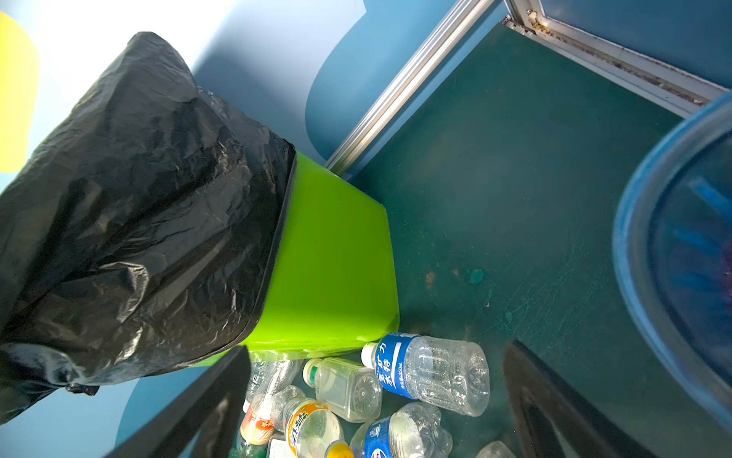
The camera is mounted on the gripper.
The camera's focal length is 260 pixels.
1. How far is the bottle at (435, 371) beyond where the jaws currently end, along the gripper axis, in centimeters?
approximately 10.4 cm
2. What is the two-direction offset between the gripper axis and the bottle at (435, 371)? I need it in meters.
right by 0.072 m, then down by 0.169 m
